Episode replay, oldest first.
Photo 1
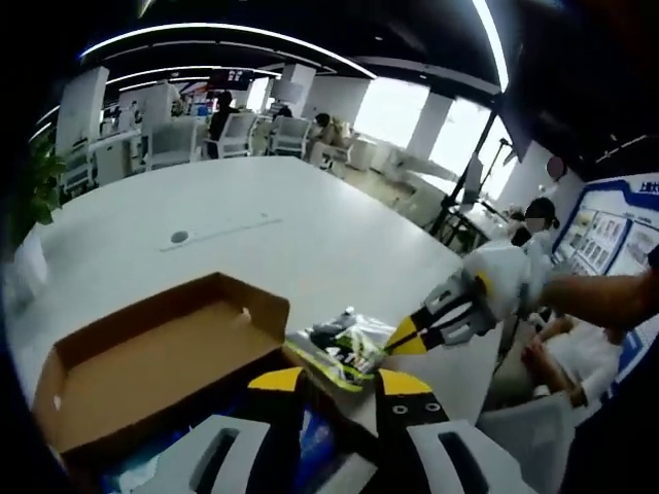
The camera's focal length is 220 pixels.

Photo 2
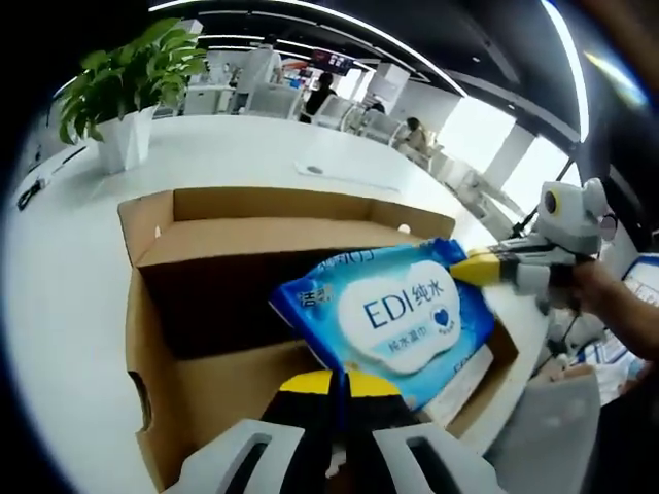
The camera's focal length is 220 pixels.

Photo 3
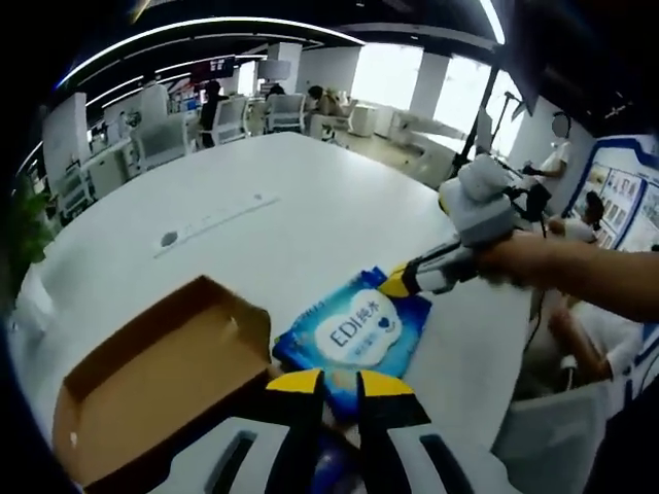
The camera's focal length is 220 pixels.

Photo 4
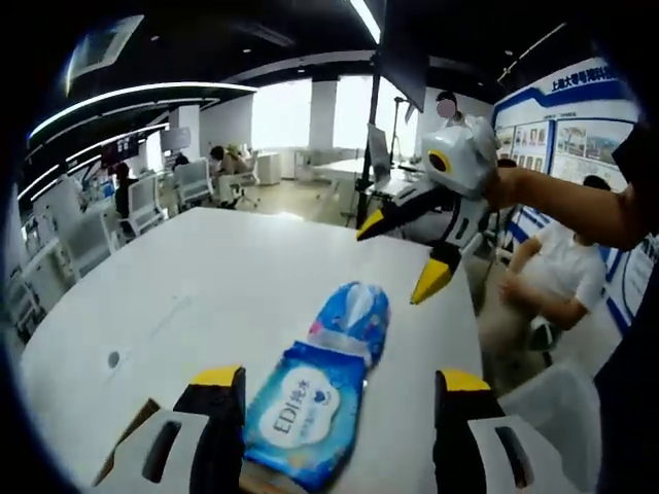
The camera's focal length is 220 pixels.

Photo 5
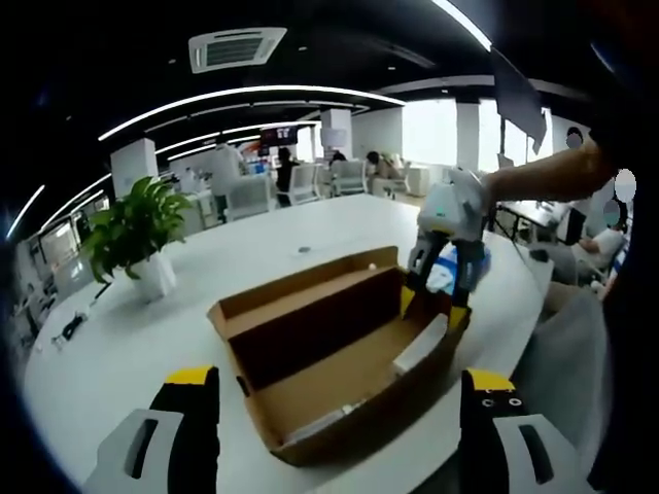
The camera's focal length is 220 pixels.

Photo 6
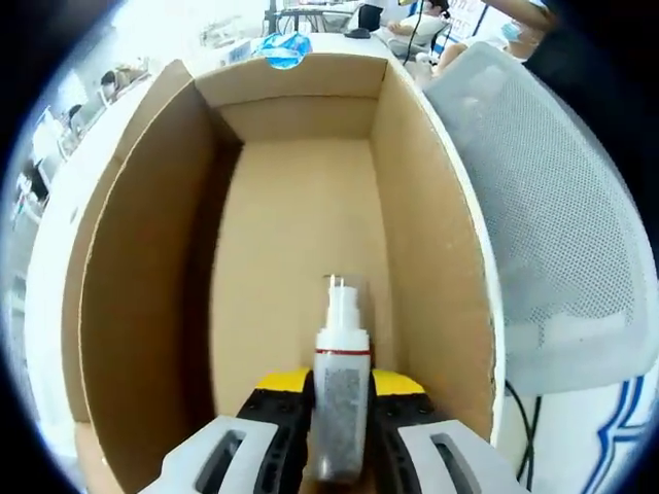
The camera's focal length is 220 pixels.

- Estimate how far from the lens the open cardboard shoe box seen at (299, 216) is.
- ~15.4 centimetres
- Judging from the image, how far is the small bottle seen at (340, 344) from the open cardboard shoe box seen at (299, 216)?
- ~9.6 centimetres
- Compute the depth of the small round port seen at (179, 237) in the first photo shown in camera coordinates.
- ~35.3 centimetres
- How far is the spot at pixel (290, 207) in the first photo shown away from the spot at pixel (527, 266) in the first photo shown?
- ~55.1 centimetres
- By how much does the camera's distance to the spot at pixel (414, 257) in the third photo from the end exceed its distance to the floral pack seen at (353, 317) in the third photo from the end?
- ~26.7 centimetres
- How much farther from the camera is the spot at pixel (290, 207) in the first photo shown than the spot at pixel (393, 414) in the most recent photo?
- 50.3 centimetres
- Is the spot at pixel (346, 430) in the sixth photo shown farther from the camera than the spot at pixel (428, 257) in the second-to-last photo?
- no
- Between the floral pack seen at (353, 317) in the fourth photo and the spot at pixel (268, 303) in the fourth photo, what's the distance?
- ~18.1 centimetres
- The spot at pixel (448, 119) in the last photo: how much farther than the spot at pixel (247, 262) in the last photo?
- ~9.4 centimetres
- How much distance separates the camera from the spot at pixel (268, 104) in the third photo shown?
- ~209.9 centimetres
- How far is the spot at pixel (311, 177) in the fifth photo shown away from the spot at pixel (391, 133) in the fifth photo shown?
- ~361.3 centimetres
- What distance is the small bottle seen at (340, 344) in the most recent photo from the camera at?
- ~10.1 centimetres
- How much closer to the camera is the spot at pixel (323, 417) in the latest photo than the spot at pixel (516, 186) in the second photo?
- 285.7 centimetres
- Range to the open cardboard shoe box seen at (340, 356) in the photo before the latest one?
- ~31.4 centimetres
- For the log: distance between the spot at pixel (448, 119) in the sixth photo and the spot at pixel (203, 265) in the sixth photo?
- ~35.1 centimetres
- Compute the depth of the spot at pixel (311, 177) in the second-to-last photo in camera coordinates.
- ~264.5 centimetres
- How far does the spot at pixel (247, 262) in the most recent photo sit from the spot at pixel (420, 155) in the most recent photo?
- ~12.5 centimetres
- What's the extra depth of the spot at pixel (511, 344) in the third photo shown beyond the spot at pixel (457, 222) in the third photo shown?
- ~9.5 centimetres
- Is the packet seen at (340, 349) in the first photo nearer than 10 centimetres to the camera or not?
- no
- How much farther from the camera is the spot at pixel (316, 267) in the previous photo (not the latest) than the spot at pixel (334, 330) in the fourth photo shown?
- 17.5 centimetres
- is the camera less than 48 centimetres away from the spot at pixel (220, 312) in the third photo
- yes
